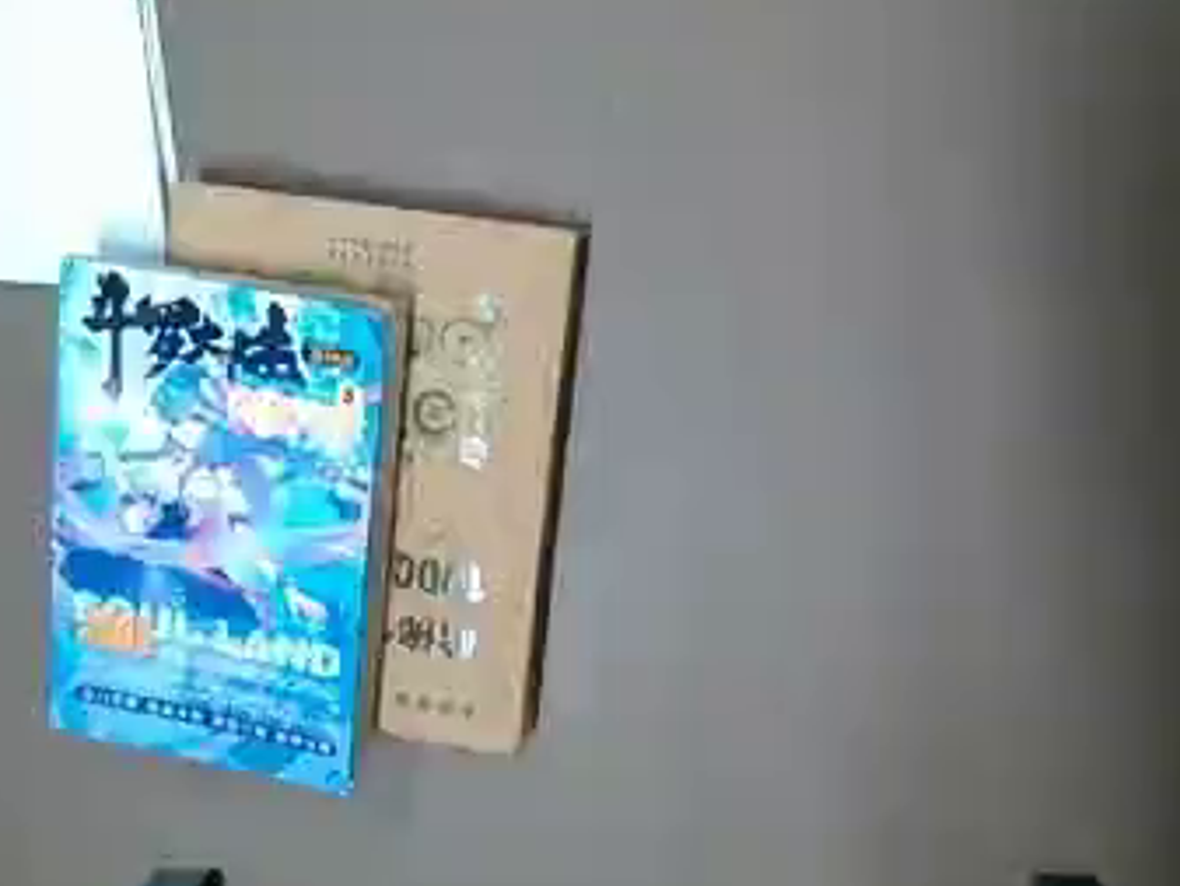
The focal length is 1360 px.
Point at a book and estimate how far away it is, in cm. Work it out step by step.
Position in the image: (215, 506)
Edges: (193, 757), (232, 279)
Span in pixels = √((232 - 193)² + (757 - 279)²) = 480 px
Real span ≈ 21.1 cm
Depth = focal length × real span / span in pixels = 1360 × 21.1 / 480 = 59.8 cm
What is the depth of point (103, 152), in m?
0.57
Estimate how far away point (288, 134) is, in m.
0.57
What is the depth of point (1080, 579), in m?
0.57
